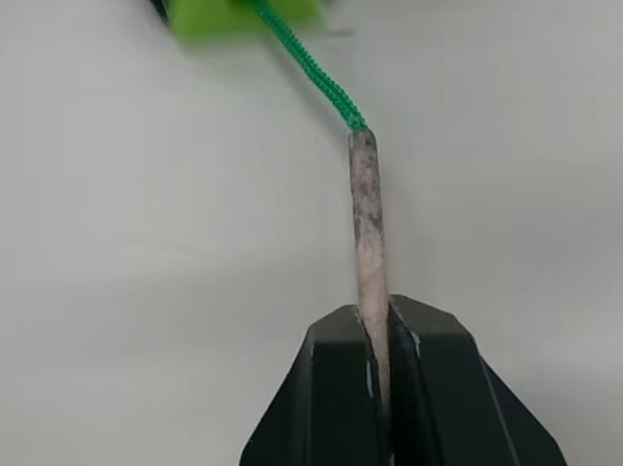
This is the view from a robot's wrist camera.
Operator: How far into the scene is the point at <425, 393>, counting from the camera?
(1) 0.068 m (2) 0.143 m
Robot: (1)
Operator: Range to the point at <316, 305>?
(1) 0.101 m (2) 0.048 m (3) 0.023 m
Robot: (1)
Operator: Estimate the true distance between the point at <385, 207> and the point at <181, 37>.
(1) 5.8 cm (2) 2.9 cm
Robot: (1)
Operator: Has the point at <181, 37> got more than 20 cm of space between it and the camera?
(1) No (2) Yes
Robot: (1)
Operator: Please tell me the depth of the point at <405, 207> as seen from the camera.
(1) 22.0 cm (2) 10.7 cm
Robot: (2)
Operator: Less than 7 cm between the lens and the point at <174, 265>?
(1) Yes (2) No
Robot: (2)
